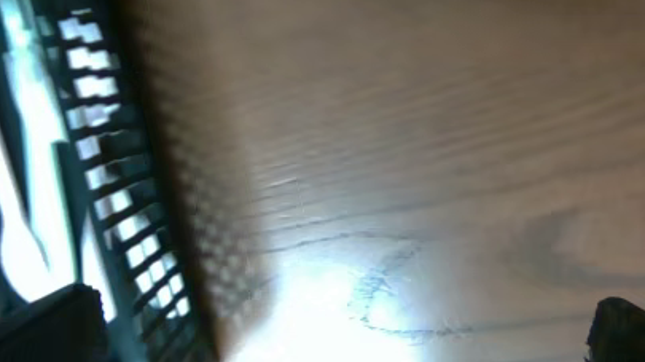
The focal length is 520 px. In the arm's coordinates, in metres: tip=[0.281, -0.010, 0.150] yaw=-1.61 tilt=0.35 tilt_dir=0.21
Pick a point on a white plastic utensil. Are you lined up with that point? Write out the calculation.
White plastic utensil: at (23, 259)
Where the gripper would land: (373, 183)
Error right in the picture: about -0.184 m
Error up in the picture: about -0.043 m
Picture right, in the arm's axes = (cos(yaw), sin(yaw)) = (cos(-1.61), sin(-1.61)) = (-0.039, -0.999)
Picture up, in the arm's axes = (-sin(yaw), cos(yaw)) = (0.999, -0.039)
Move = error right * picture right + error up * picture up = -0.184 * (-0.039, -0.999) + (-0.043) * (0.999, -0.039) = (-0.036, 0.185) m
Target = tip + move = (0.281, -0.010) + (-0.036, 0.185) = (0.245, 0.175) m
Length of the move = sqrt((-0.036)^2 + 0.185^2) = 0.188 m
Lined up (within 0.02 m)? 0.188 >= 0.02, so no
